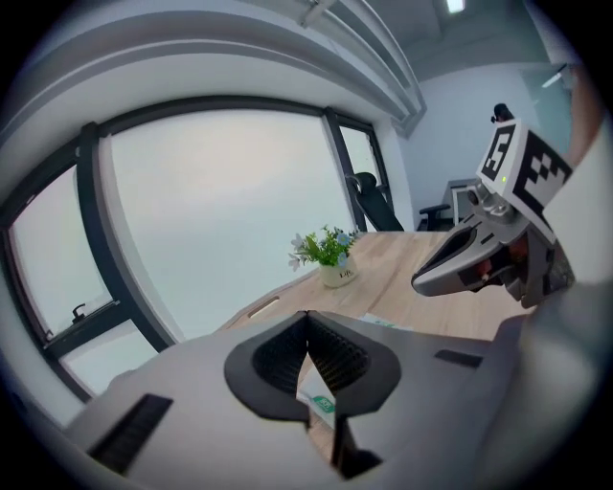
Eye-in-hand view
Looking from the camera, how much further away is the spot at pixel [211, 300] than the spot at pixel [368, 256] (metres)? Digits only.
Answer:
0.11
which is deeper the spot at pixel [420, 135] or the spot at pixel [333, 174]
Answer:
spot at pixel [420, 135]
Please report the distance between the lens and the spot at pixel [295, 167]. I need it in metres. Digits only.
Answer:
0.94
